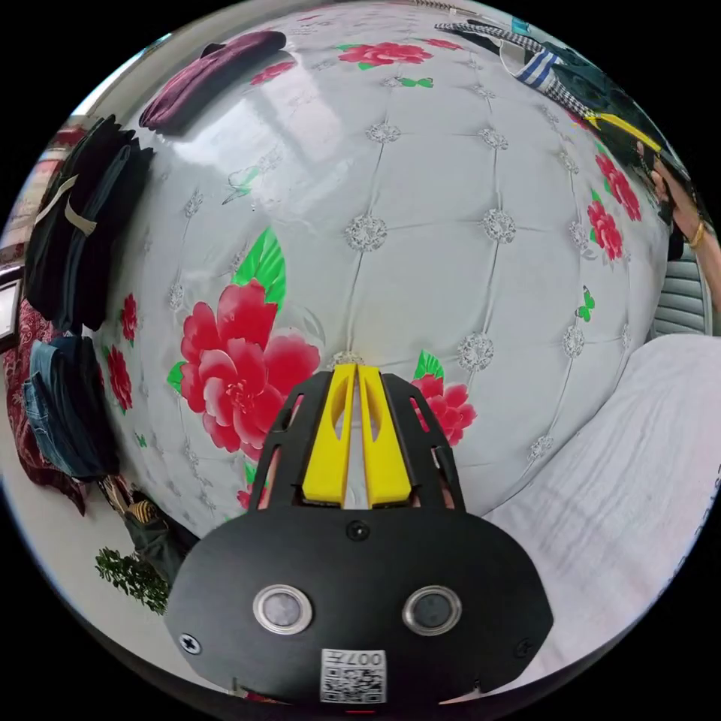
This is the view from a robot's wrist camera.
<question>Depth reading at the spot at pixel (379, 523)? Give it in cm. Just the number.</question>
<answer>4.8</answer>
